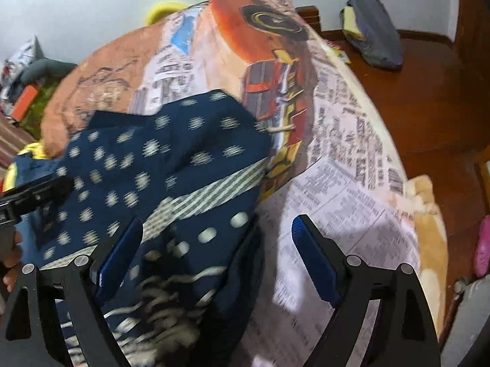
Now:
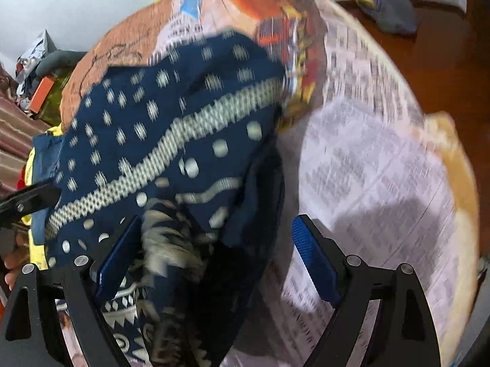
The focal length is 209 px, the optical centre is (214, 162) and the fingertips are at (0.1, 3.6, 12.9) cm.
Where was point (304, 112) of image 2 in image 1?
[288, 174]
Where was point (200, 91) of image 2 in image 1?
[188, 167]
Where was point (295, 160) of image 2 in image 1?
[277, 229]
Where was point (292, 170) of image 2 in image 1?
[273, 240]
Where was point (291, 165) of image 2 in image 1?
[273, 234]
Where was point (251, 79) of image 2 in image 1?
[239, 154]
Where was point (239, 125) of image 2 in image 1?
[224, 210]
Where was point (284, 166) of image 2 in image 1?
[266, 238]
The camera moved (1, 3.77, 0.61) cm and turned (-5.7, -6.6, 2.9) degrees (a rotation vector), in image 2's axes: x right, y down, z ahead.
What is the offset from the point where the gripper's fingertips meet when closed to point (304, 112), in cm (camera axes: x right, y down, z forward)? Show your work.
Match in image 1: (288, 174)
Lens distortion: too large to triangulate
Estimated depth ~ 19.2 cm
Right of the camera ~ 9.0 cm
Down from the camera ~ -5.0 cm
From the fingertips = (right, down, depth) - fingertips = (9.0, -5.0, 19.2) - (0.1, 3.6, 12.9) = (8.9, -8.6, 6.3) cm
Would closing now pinch that exact spot? no
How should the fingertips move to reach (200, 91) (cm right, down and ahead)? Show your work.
Match in image 1: (188, 167)
Lens distortion: small
With the camera's turn undone = (188, 167) rotated by (5.7, 6.6, -2.9) degrees = (212, 147)
Shift in y = 147 - 91 = 56 px
Pixels from centre = 147 - 162 = -15 px
Depth = (focal length * move down - pixels from centre * move ahead) / shift = (209 * 3.77 - (-15) * 0.61) / 56 = (787.93 - (-9.15)) / 56 = 797.08 / 56 = 14.2 cm
Right of the camera ~ -1.0 cm
Down from the camera ~ -5.0 cm
From the fingertips = (right, down, depth) - fingertips = (-1.0, -5.0, 14.2) - (0.1, 3.6, 12.9) = (-1.1, -8.6, 1.3) cm
Would closing now pinch that exact spot? no
